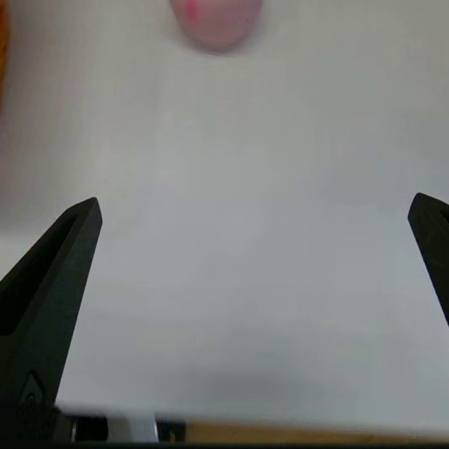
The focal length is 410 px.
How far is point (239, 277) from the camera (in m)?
0.291
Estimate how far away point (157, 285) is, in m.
0.288
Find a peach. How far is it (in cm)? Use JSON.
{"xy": [217, 19], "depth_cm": 26.8}
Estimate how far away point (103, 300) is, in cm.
28.5
